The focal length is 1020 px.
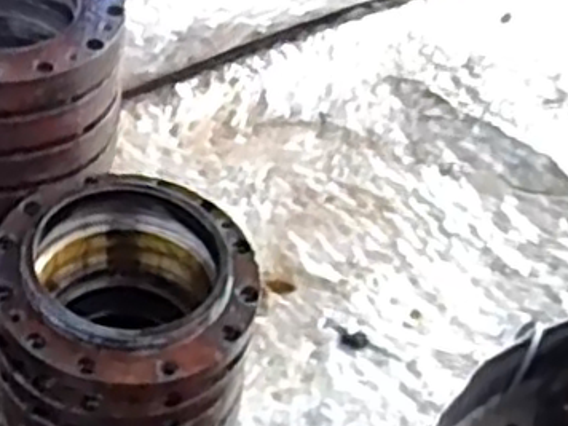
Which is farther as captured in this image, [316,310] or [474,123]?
[474,123]

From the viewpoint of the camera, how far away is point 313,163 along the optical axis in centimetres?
141.4

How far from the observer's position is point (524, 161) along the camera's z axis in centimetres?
146.9

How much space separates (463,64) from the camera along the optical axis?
5.218ft

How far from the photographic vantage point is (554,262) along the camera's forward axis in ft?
4.362

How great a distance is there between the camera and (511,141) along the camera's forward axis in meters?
1.499

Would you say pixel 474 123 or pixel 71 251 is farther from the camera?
pixel 474 123

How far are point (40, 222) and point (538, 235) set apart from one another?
2.631 feet

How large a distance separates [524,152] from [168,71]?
519mm

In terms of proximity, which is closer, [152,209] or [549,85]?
[152,209]

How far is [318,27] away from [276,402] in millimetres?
703

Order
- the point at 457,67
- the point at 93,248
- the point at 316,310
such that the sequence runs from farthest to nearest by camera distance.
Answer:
the point at 457,67, the point at 316,310, the point at 93,248

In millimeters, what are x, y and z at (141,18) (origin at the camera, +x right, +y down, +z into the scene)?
(-226, -309, 1604)

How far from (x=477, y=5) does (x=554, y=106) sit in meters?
0.235

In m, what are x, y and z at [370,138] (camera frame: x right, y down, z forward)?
(0.122, -0.106, 1.465)

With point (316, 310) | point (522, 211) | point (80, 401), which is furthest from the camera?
point (522, 211)

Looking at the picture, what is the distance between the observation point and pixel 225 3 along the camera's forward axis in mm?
1673

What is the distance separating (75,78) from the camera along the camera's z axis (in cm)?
73.7

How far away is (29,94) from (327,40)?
92.1 cm

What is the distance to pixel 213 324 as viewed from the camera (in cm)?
72.3

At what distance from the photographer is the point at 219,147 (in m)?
1.400

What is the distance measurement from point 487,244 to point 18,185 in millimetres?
737

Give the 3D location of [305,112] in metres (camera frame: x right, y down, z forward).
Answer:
(0.030, -0.144, 1.471)
